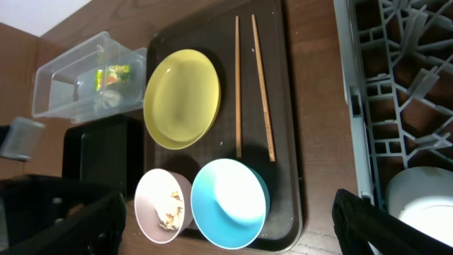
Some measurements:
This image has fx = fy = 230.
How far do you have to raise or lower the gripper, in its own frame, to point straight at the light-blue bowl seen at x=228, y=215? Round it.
20 centimetres down.
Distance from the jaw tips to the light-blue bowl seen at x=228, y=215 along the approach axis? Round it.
20 centimetres.
